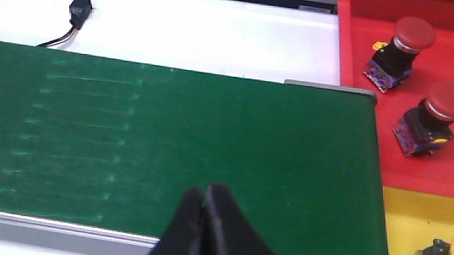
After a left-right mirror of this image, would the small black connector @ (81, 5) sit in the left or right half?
right
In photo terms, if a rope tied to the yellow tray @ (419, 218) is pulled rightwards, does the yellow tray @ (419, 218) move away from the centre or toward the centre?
away from the centre
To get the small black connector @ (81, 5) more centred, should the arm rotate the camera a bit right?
no
